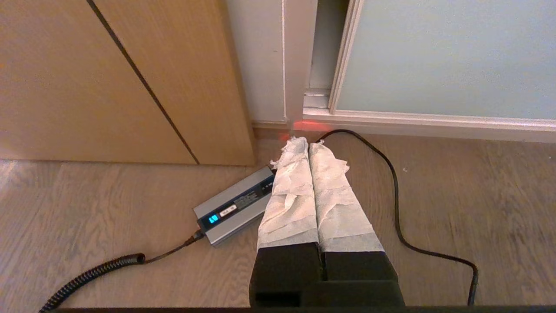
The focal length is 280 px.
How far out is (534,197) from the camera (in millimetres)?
743

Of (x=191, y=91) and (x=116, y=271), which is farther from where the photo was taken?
(x=116, y=271)

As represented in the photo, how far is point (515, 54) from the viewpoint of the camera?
0.570 m

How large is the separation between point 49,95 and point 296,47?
481 millimetres

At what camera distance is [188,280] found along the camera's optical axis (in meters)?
0.678

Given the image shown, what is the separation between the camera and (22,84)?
1.654 ft

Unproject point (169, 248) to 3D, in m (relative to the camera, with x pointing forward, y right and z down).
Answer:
(0.711, -0.272, 0.224)

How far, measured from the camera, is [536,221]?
2.347ft

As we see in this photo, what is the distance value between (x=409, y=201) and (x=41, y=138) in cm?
93.9

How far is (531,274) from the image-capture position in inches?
26.11

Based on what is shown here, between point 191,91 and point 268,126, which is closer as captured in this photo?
point 191,91

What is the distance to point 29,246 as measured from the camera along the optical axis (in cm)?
72.5

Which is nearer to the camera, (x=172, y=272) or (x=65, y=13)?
(x=65, y=13)

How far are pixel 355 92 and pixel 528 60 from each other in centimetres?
35.3

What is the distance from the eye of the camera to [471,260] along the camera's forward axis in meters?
0.680

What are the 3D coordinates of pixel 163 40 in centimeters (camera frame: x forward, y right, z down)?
(40.8, -16.5, -17.4)

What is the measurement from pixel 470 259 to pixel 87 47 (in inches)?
35.52
